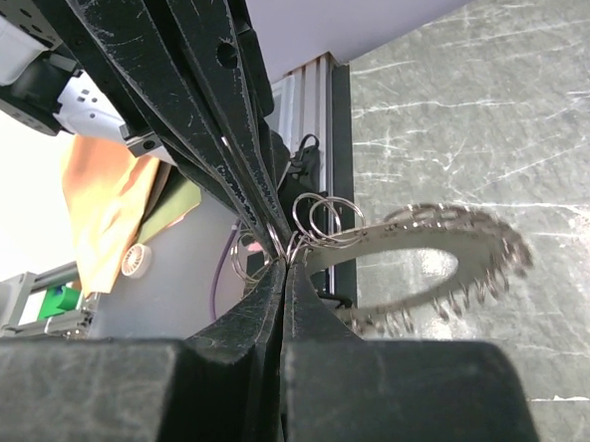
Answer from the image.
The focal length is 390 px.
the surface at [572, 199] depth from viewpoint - 14 inches
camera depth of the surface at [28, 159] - 47 inches
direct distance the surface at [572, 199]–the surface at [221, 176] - 14 inches
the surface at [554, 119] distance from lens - 16 inches
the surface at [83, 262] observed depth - 29 inches
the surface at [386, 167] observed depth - 20 inches
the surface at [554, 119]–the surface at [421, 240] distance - 13 inches
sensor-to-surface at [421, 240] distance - 7 inches
